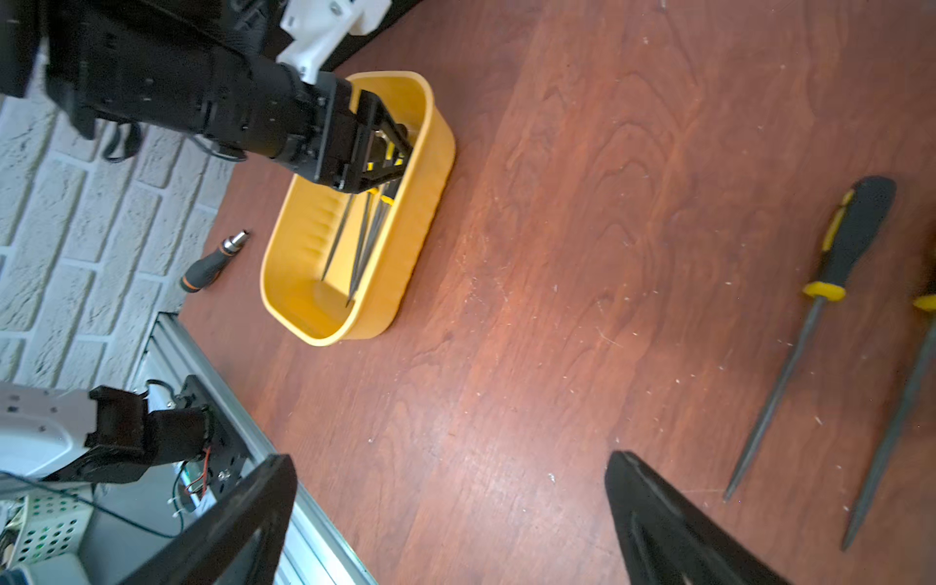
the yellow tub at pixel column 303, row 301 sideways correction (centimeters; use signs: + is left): 17.1
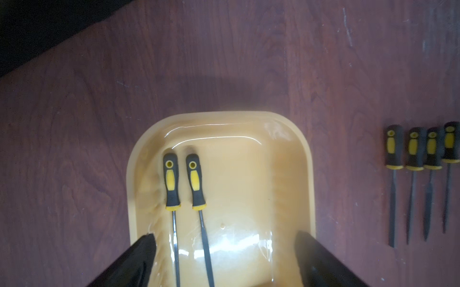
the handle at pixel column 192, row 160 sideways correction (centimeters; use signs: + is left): 3.9
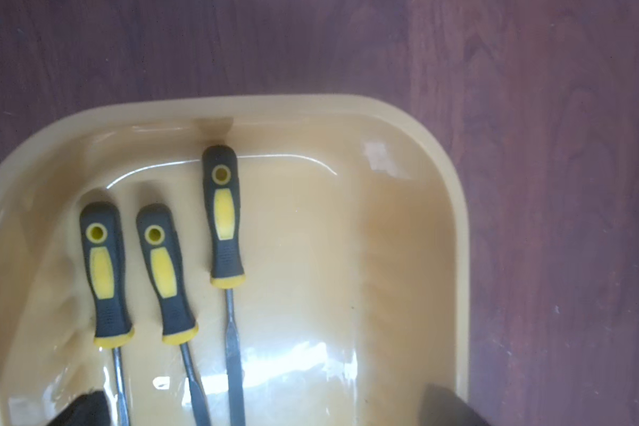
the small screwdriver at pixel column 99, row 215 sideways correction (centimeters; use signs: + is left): 7.3
